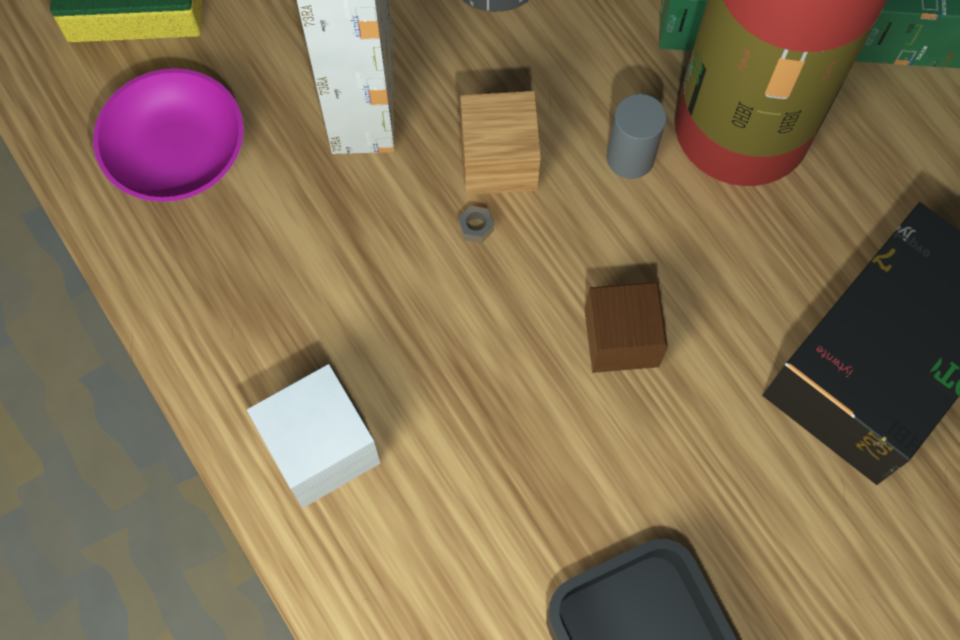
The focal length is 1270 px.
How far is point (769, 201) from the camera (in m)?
0.792
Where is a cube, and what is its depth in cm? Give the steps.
Location: (625, 327)
Edges: (622, 285), (629, 369)
Size in the image = sqrt((629 - 622)^2 + (369 - 285)^2) = 84 px
True size: about 5.0 cm
Depth = focal length * true size / size in the image = 1270 * 5.0 / 84 = 75.6 cm
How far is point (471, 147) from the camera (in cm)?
75.4
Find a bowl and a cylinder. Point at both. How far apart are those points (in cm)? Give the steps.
Bowl: at (168, 135), depth: about 80.2 cm
Cylinder: at (635, 136), depth: about 74.8 cm
Gap across the image: about 28.8 cm
Depth gap = 80.2 - 74.8 = 5.4 cm
Distance = sqrt(gap across the image^2 + depth gap^2) = sqrt(28.8^2 + 5.4^2) = 29.3 cm
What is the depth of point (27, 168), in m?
0.798
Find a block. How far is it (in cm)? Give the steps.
Location: (500, 142)
Edges: (497, 93), (503, 191)
Size in the image = sqrt((503 - 497)^2 + (191 - 93)^2) = 98 px
True size: about 6.0 cm
Depth = focal length * true size / size in the image = 1270 * 6.0 / 98 = 77.8 cm
